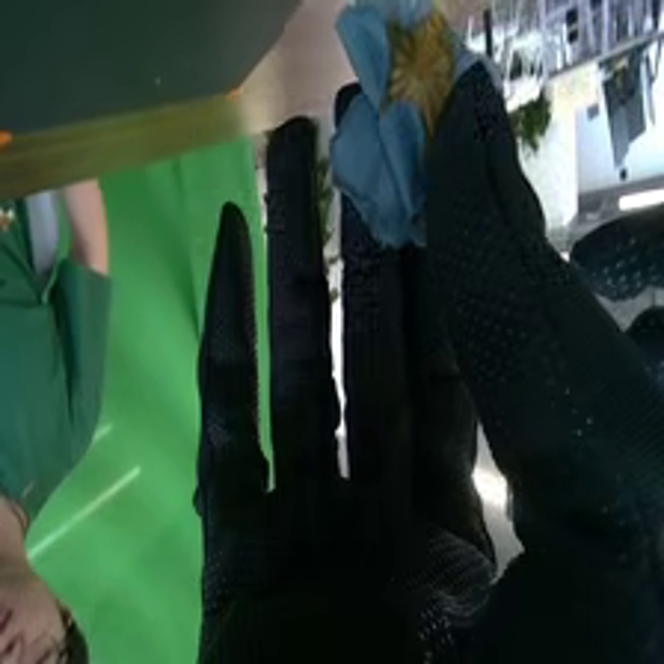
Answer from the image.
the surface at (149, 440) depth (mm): 1150
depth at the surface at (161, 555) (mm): 1204
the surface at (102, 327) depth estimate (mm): 775
